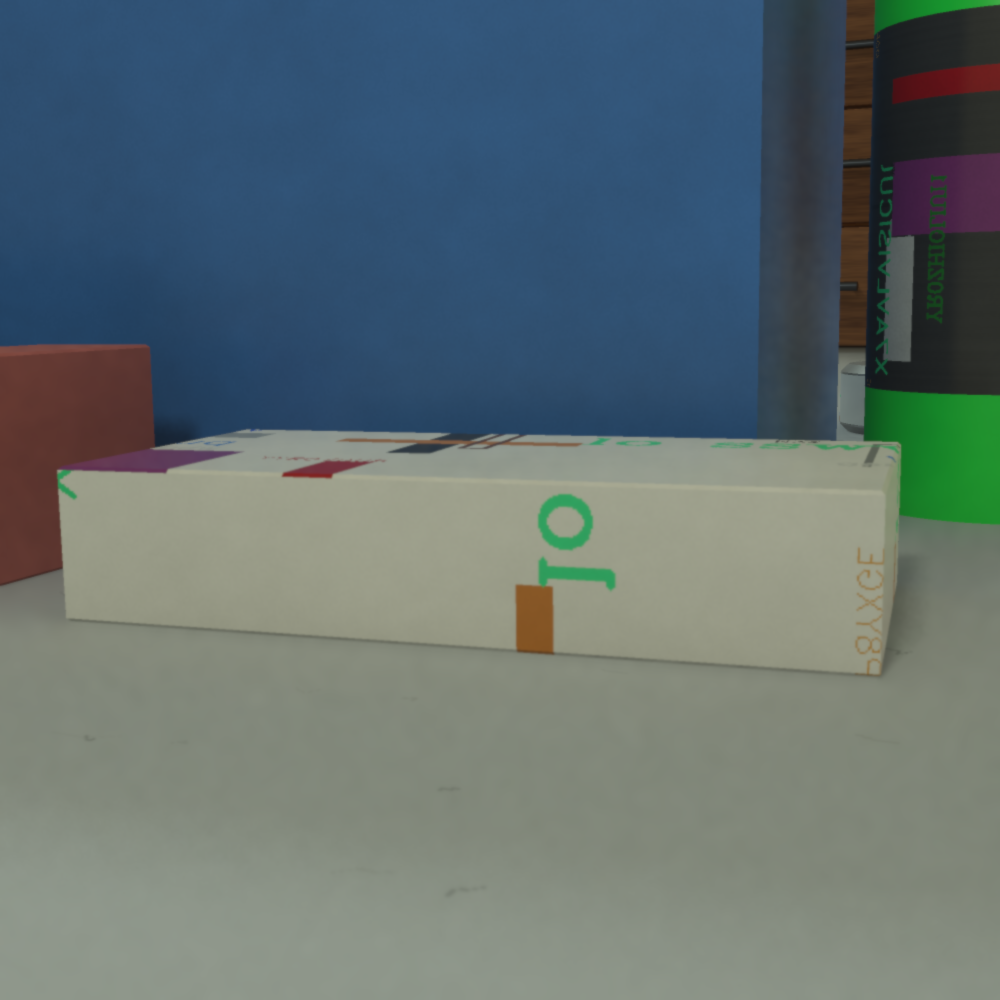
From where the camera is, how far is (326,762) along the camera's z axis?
21.5 cm

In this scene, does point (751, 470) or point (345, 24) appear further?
point (345, 24)

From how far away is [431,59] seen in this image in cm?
39.8

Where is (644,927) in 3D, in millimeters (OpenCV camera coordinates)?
(17, 49, 157)

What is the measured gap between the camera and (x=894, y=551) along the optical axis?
0.312 m

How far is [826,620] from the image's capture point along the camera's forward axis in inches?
10.17

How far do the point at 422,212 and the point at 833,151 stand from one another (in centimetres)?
26.5

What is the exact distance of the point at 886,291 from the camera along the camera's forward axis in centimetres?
44.3

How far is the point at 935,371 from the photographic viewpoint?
0.428 meters

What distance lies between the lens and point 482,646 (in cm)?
28.1

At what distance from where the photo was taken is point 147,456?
324 millimetres

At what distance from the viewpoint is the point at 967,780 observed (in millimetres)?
203

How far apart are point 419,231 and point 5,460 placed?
0.136 m

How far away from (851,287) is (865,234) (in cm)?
7.1

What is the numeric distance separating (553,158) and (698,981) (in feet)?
0.945

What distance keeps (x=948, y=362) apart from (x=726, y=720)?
23.1 cm

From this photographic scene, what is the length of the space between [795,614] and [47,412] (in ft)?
0.688

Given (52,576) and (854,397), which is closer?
(52,576)

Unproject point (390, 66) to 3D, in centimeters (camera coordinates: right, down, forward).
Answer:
(-3.2, -12.7, 40.2)

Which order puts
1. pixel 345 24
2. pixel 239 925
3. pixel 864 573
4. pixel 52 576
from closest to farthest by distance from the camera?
pixel 239 925, pixel 864 573, pixel 52 576, pixel 345 24

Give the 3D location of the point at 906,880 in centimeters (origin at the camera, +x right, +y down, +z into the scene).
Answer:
(5.0, 4.7, 16.9)

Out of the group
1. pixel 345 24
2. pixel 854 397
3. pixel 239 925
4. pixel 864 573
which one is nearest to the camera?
pixel 239 925

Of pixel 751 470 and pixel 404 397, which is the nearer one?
pixel 751 470
